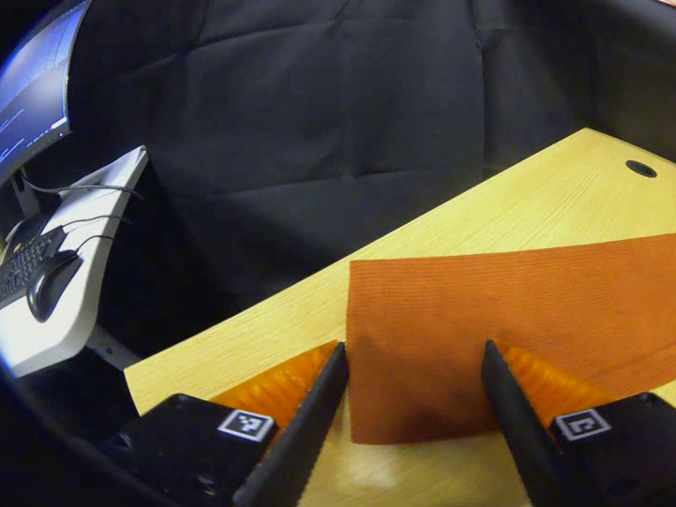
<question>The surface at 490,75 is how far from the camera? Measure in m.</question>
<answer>That's 0.416 meters.</answer>
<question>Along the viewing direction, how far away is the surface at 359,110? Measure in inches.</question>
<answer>Around 19.3 inches.</answer>
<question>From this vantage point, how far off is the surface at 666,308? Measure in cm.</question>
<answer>Roughly 10.8 centimeters from the viewpoint.</answer>
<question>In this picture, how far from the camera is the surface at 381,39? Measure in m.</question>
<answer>I'd say 0.398 meters.</answer>
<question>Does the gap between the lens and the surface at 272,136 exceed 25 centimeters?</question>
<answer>Yep.</answer>
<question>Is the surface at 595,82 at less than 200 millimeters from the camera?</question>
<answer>Nope.</answer>
